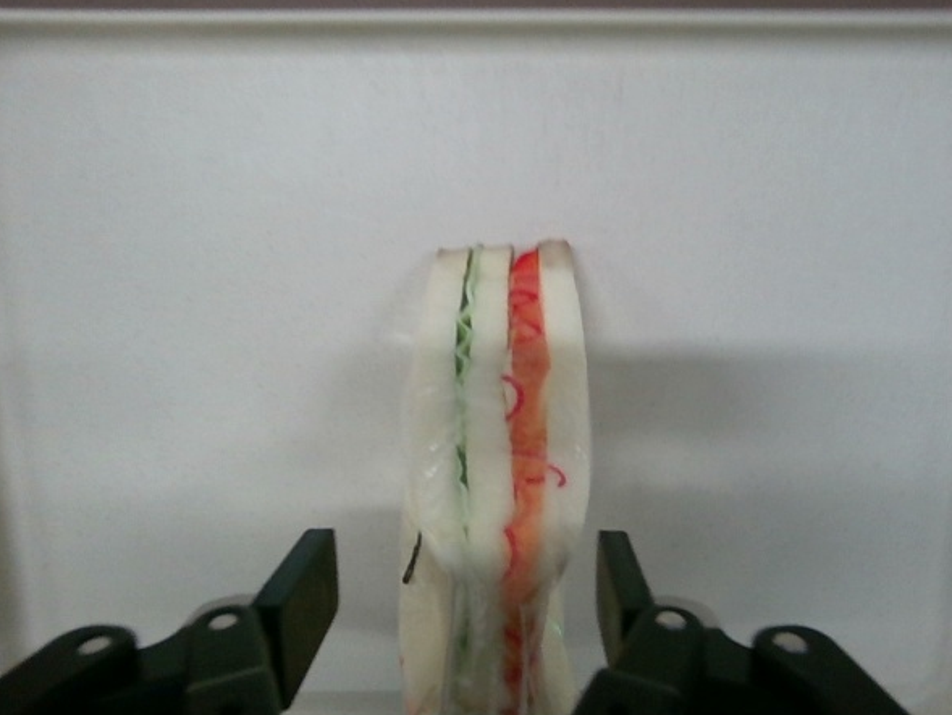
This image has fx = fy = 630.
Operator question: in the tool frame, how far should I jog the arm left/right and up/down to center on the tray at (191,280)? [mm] left: 102, up: 68
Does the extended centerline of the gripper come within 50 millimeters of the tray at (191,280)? nope
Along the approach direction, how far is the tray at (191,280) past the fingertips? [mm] 69
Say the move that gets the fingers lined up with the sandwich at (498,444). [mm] right: 7, up: 28
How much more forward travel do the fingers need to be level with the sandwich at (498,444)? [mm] 7
